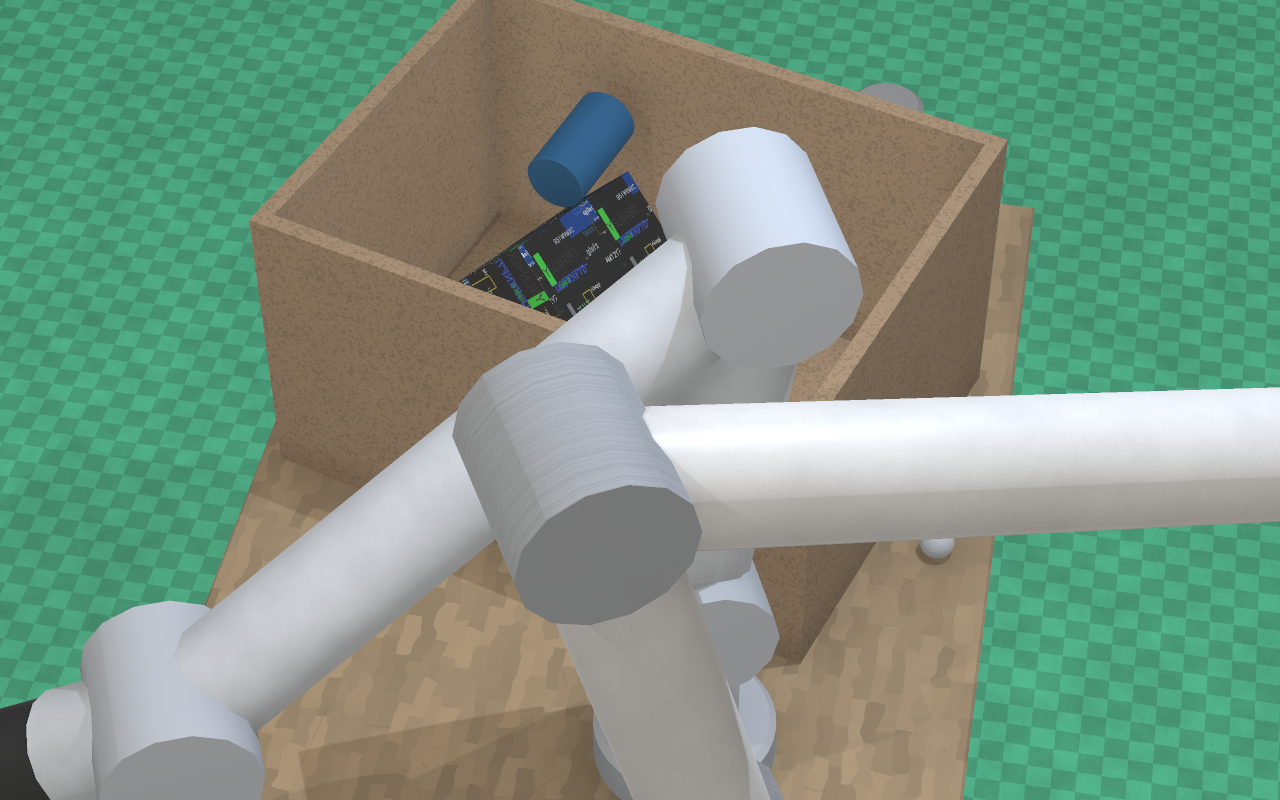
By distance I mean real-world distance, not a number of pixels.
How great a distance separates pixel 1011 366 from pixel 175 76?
166.7 cm

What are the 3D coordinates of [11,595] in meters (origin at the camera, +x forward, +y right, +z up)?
(2.779, -0.635, -0.198)

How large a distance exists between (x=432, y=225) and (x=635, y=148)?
0.157 m

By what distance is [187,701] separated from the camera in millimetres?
1426

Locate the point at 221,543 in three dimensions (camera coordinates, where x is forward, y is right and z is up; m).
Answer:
(2.829, -0.431, -0.148)

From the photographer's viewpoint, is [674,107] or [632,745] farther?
[674,107]

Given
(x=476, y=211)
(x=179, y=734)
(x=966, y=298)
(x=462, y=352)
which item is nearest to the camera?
(x=179, y=734)

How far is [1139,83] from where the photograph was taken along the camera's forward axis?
336.2 cm

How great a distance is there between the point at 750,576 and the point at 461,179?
1.710 feet

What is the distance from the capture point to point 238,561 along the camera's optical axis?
1.848 metres

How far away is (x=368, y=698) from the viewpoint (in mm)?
1765

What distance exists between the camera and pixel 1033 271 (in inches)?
122.88

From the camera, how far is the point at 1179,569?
110.34 inches

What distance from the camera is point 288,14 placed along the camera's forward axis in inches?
136.28

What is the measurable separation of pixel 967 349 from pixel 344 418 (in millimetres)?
434

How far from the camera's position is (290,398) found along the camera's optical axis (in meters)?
1.865

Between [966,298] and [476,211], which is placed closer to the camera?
[966,298]
